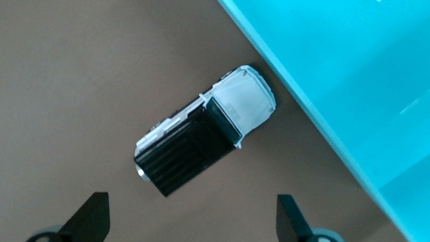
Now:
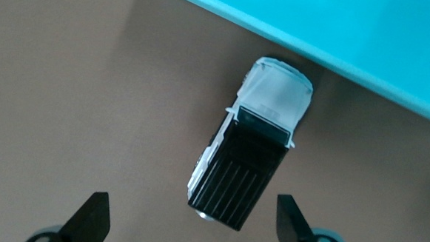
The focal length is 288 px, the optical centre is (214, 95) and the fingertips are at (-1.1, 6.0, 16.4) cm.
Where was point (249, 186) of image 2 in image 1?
[191, 165]
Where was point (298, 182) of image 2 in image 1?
[230, 178]
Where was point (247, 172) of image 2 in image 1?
[194, 153]
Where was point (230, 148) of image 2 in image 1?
[189, 128]
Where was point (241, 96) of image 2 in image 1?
[216, 89]
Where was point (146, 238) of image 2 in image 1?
[78, 174]
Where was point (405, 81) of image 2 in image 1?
[347, 135]
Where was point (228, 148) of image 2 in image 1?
[188, 127]
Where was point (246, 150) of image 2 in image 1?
[201, 135]
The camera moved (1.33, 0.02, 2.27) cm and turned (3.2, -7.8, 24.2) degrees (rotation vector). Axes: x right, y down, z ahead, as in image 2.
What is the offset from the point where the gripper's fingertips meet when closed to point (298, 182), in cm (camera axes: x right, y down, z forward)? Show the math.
In image 1: (230, 178)
Lens distortion: small
Corrected for the turn = (230, 178) rotated by (-3.2, 7.8, -24.2) degrees = (307, 175)
Disparity in x = 307 - 298 = 9 px, too small to triangulate
Estimated depth: about 24.7 cm
Right of the camera = (x - centre x) * depth / focal length = (298 - 214) * 24.7 / 288 = 7.2 cm
Down from the camera = (y - centre y) * depth / focal length = (182 - 95) * 24.7 / 288 = 7.5 cm
From the fingertips = (right, down, depth) - fingertips = (7.2, 7.5, 24.7) - (-1.1, 6.0, 16.4) = (8.3, 1.5, 8.3) cm
Would closing now pinch that exact spot? no
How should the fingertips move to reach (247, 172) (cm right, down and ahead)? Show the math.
In image 1: (194, 153)
Lens distortion: small, but the shift is too small to rely on once the turn is undone
Estimated depth: about 20.1 cm
Right of the camera = (x - centre x) * depth / focal length = (247 - 214) * 20.1 / 288 = 2.3 cm
Down from the camera = (y - centre y) * depth / focal length = (172 - 95) * 20.1 / 288 = 5.4 cm
From the fingertips = (right, down, depth) - fingertips = (2.3, 5.4, 20.1) - (-1.1, 6.0, 16.4) = (3.4, -0.6, 3.7) cm
Would closing now pinch that exact spot? no
